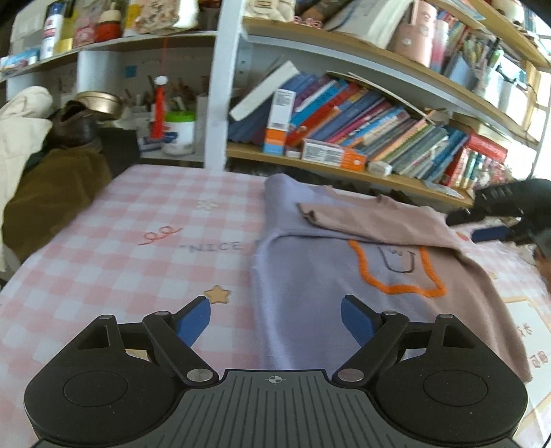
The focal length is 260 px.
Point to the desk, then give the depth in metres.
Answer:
[103,248], 0.263 metres

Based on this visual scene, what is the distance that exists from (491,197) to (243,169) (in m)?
0.50

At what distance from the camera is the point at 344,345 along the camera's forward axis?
0.687 feet

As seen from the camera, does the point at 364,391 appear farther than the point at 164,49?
No

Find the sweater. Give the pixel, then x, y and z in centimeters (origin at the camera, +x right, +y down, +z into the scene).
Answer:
[344, 261], at (8.4, 3.0, 31.0)

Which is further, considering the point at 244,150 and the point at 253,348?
the point at 244,150

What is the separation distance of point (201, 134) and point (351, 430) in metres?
0.60

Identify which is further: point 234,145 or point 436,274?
point 234,145

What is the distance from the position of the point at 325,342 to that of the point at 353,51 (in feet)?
1.86

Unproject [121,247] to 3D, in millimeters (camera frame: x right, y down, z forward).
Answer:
(-189, 12, 273)

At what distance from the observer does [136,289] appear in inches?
8.95

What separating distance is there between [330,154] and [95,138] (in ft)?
1.61

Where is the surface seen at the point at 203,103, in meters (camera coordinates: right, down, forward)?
(-0.165, -0.300, 0.504)

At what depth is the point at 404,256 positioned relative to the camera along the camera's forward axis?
0.34 meters

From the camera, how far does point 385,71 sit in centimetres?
49.9

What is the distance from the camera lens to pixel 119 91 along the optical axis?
0.62m

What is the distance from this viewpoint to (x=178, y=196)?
399 mm

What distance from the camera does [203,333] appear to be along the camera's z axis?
206mm

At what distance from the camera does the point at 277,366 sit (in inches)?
7.21

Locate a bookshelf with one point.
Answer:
[378,79]
